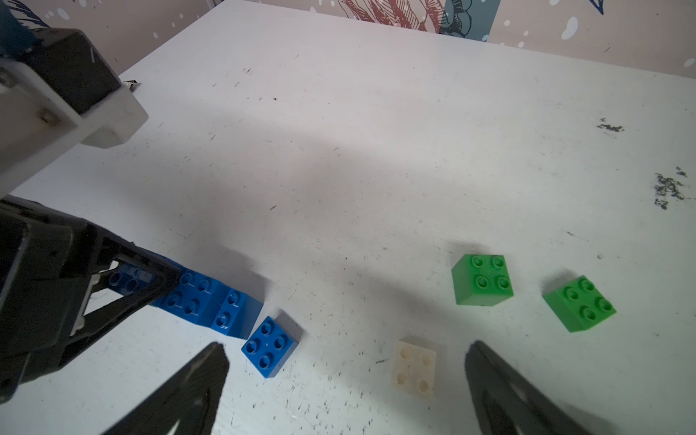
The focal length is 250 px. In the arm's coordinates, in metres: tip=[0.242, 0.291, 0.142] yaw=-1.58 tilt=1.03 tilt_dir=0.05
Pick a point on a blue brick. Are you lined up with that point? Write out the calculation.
Blue brick: pixel (272, 345)
Going straight down, the gripper lands at: (362, 368)
Error right in the image ≈ -0.073 m
Error up in the image ≈ 0.014 m
Image right, in the arm's axes = (cos(yaw), sin(yaw)) = (cos(-1.58), sin(-1.58)) = (-0.009, -1.000)
Image up, in the arm's axes = (-sin(yaw), cos(yaw)) = (1.000, -0.009)
Move = error right × image right + error up × image up = -0.073 × (-0.009, -1.000) + 0.014 × (1.000, -0.009) = (0.015, 0.073) m
New position = tip + move = (0.242, 0.291) + (0.015, 0.073) = (0.257, 0.364) m
Length of the move = √(0.015² + 0.073²) = 0.075 m
Lined up (within 0.02 m)? 0.075 ≥ 0.02, so no
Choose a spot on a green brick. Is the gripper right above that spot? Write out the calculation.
Green brick: pixel (479, 272)
Going straight down, the gripper lands at: (362, 368)
Error right in the image ≈ 0.098 m
Error up in the image ≈ 0.061 m
Image right, in the arm's axes = (cos(yaw), sin(yaw)) = (cos(-1.58), sin(-1.58)) = (-0.009, -1.000)
Image up, in the arm's axes = (-sin(yaw), cos(yaw)) = (1.000, -0.009)
Move = error right × image right + error up × image up = 0.098 × (-0.009, -1.000) + 0.061 × (1.000, -0.009) = (0.060, -0.099) m
New position = tip + move = (0.242, 0.291) + (0.060, -0.099) = (0.302, 0.192) m
Length of the move = √(0.060² + (-0.099)²) = 0.116 m
Lined up (within 0.02 m)? 0.116 ≥ 0.02, so no
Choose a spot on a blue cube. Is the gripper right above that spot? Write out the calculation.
Blue cube: pixel (194, 301)
Going straight down, the gripper lands at: (362, 368)
Error right in the image ≈ -0.124 m
Error up in the image ≈ 0.039 m
Image right, in the arm's axes = (cos(yaw), sin(yaw)) = (cos(-1.58), sin(-1.58)) = (-0.009, -1.000)
Image up, in the arm's axes = (-sin(yaw), cos(yaw)) = (1.000, -0.009)
Move = error right × image right + error up × image up = -0.124 × (-0.009, -1.000) + 0.039 × (1.000, -0.009) = (0.040, 0.124) m
New position = tip + move = (0.242, 0.291) + (0.040, 0.124) = (0.282, 0.415) m
Length of the move = √(0.040² + 0.124²) = 0.130 m
Lined up (within 0.02 m)? 0.130 ≥ 0.02, so no
